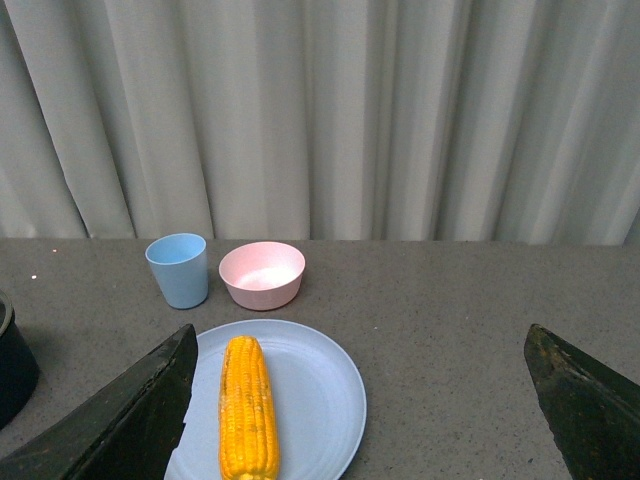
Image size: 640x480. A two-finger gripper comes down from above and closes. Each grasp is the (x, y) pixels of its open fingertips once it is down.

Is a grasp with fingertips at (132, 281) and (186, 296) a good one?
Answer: No

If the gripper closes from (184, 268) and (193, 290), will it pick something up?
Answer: Yes

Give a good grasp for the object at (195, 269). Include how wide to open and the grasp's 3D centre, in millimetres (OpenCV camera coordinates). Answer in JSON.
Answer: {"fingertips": [[146, 284], [215, 268]], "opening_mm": 87, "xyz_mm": [-182, 41, 523]}

